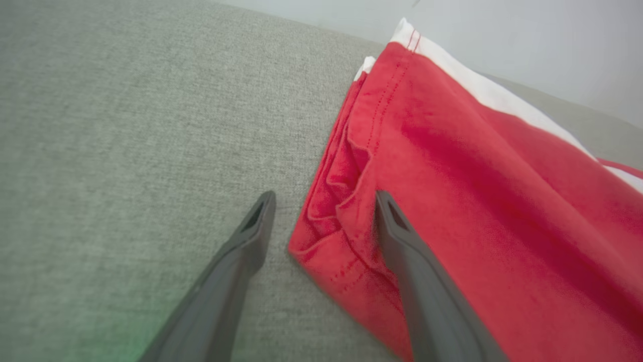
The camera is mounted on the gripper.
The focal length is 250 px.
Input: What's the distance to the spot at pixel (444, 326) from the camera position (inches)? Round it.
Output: 2 in.
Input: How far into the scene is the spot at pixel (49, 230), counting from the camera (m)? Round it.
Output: 0.08 m.
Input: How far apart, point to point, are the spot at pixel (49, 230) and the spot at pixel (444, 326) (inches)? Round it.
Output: 5 in.
